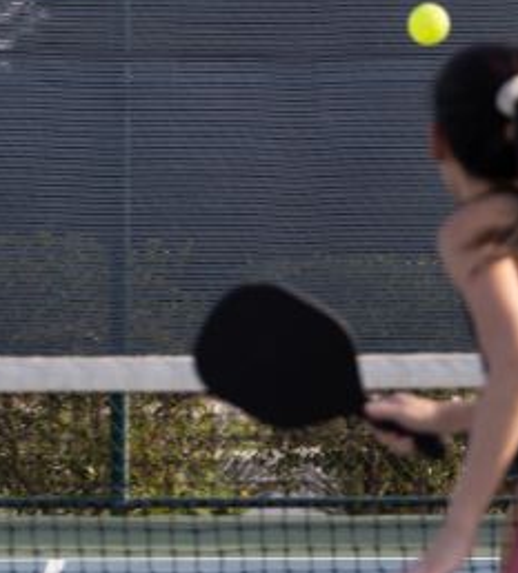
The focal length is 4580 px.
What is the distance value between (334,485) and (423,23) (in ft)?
4.78

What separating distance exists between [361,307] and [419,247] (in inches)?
9.9

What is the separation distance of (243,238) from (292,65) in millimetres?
546

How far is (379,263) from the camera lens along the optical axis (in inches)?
545

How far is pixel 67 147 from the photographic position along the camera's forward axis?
45.5 feet

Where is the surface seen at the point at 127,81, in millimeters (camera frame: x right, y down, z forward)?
(-397, -623, 13874)

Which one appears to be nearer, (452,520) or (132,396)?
(452,520)

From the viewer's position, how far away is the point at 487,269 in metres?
4.96

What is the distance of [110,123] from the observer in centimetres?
1386

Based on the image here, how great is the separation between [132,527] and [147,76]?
137 centimetres

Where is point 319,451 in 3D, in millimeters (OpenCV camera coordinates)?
(182, 502, 13885)

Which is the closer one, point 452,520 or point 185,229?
point 452,520

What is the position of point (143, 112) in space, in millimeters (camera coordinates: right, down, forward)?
(-350, -529, 13874)

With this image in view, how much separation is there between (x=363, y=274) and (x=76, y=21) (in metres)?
1.16

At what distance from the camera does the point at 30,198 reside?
13862mm

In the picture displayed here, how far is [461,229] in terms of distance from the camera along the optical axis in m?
5.06

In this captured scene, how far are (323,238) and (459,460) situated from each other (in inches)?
31.7

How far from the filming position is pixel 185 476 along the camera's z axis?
13975 millimetres

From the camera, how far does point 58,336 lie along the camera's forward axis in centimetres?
1387

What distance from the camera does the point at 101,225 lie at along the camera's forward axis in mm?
13879
